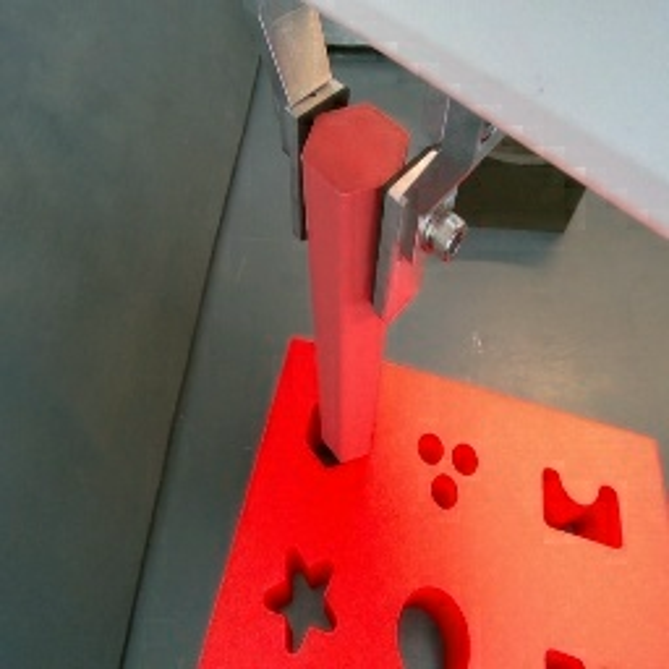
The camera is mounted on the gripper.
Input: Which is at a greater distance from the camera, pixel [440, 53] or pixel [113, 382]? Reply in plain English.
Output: Probably pixel [113, 382].
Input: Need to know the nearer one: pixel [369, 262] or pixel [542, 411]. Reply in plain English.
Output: Pixel [369, 262], by the look of it.
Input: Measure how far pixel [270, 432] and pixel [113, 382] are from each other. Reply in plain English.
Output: It comes to 4 inches.
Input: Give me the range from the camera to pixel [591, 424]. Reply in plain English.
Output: 10 inches or so.
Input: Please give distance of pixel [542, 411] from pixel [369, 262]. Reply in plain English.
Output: Estimated: 7 inches.
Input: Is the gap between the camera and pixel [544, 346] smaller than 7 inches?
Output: no
